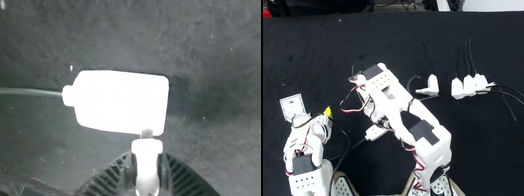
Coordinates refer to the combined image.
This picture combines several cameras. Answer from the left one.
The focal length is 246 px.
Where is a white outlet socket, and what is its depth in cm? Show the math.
Position in the image: (121, 101)
Endpoints: (62, 96), (167, 106)
Size in the image = √((167 − 62)² + (106 − 96)²) = 105 px
True size ≈ 5.9 cm
Depth = focal length × true size / size in the image = 246 × 5.9 / 105 = 13.8 cm
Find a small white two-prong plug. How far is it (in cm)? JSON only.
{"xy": [147, 166], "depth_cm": 12.5}
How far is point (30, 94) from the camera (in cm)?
15.0
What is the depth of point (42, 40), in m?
0.123
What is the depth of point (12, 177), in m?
0.219
